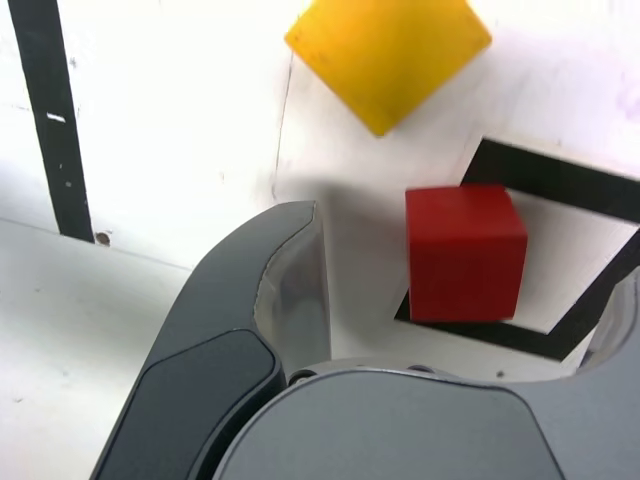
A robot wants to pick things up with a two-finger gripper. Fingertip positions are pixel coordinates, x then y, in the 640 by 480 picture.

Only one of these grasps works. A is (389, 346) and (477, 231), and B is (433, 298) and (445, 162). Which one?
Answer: B

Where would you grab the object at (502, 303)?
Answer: [[379, 240], [530, 234]]

